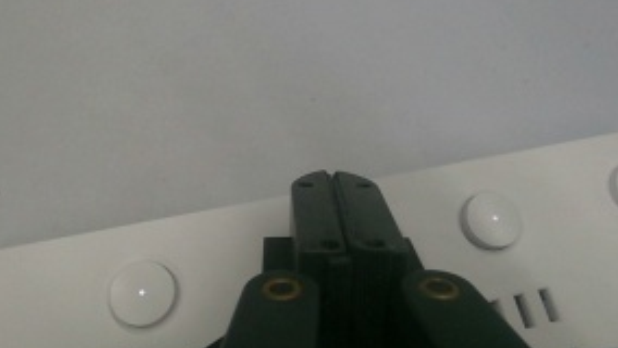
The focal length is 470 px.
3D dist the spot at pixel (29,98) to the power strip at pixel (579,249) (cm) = 17
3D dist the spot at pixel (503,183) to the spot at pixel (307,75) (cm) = 8
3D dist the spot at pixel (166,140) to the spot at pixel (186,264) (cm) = 6
